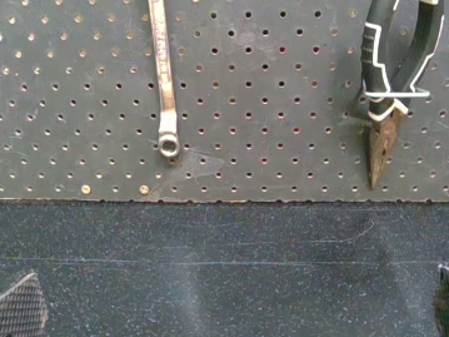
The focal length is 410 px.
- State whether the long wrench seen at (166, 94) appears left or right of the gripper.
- left
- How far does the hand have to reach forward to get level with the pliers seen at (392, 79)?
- roughly 23.0 centimetres
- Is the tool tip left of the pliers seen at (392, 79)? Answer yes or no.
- yes
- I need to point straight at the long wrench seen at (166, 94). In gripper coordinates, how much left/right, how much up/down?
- left by 6.5 centimetres, then down by 3.5 centimetres
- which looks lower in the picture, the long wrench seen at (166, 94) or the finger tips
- the finger tips
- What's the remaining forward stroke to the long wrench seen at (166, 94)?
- roughly 23.3 centimetres
